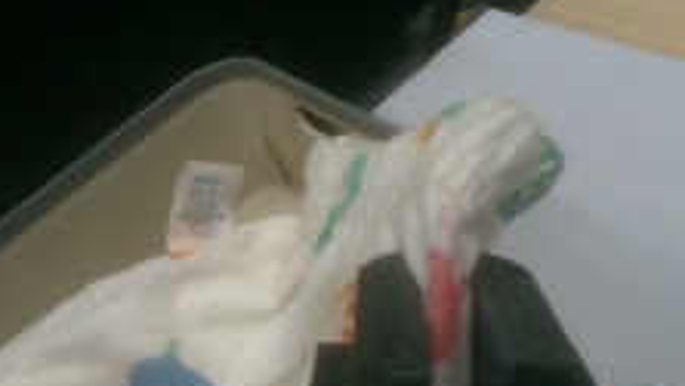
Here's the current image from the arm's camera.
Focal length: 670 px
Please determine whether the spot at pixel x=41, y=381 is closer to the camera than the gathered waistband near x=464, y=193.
Nope
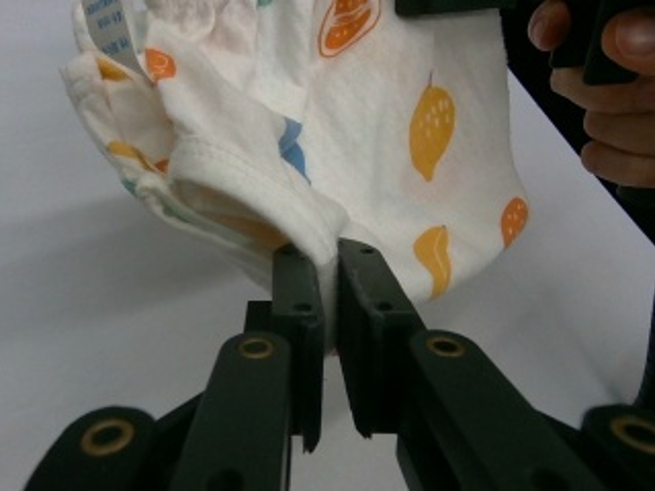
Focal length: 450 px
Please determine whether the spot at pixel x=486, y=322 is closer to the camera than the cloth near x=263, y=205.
Nope
